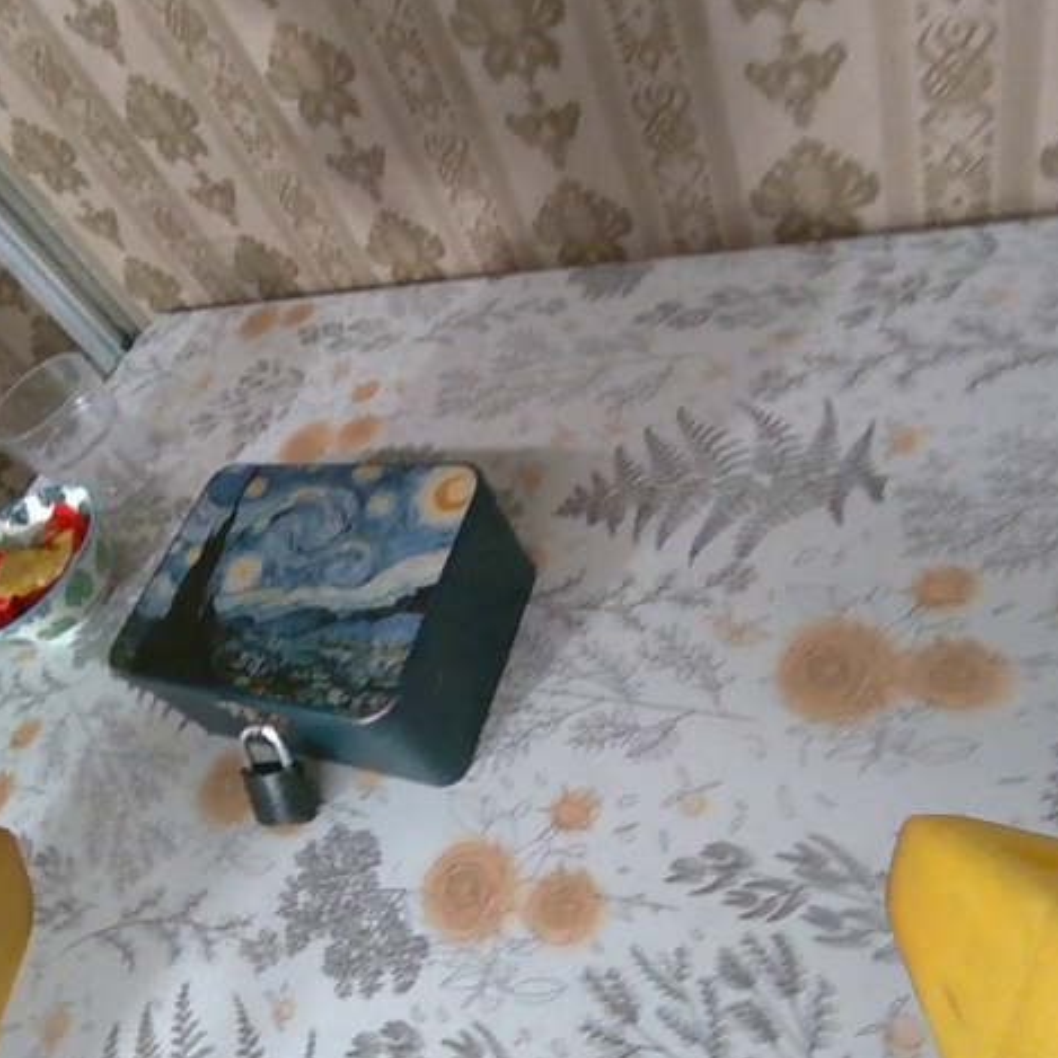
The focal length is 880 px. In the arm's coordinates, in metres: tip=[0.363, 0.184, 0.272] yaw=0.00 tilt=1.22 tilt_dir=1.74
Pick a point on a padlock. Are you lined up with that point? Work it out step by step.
Padlock: pixel (274, 777)
Spot straight below the gripper: below the image
Error right in the image ≈ -0.190 m
Error up in the image ≈ 0.154 m
Image right, in the arm's axes = (cos(yaw), sin(yaw)) = (cos(0.00), sin(0.00)) = (1.000, 0.000)
Image up, in the arm's axes = (-sin(yaw), cos(yaw)) = (0.000, 1.000)
Move = error right * image right + error up * image up = -0.190 * (1.000, 0.000) + 0.154 * (0.000, 1.000) = (-0.190, 0.154) m
Target = tip + move = (0.363, 0.184) + (-0.190, 0.154) = (0.173, 0.338) m
Distance to move = sqrt((-0.190)^2 + 0.154^2) = 0.245 m
Lined up (within 0.02 m)? 0.245 >= 0.02, so no
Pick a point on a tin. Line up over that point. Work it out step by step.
Tin: pixel (332, 587)
Spot straight below the gripper: below the image
Error right in the image ≈ -0.135 m
Error up in the image ≈ 0.211 m
Image right, in the arm's axes = (cos(yaw), sin(yaw)) = (cos(0.00), sin(0.00)) = (1.000, 0.000)
Image up, in the arm's axes = (-sin(yaw), cos(yaw)) = (0.000, 1.000)
Move = error right * image right + error up * image up = -0.135 * (1.000, 0.000) + 0.211 * (0.000, 1.000) = (-0.135, 0.211) m
Target = tip + move = (0.363, 0.184) + (-0.135, 0.211) = (0.228, 0.395) m
Distance to move = sqrt((-0.135)^2 + 0.211^2) = 0.250 m
Already lined up (within 0.02 m)? 0.250 >= 0.02, so no
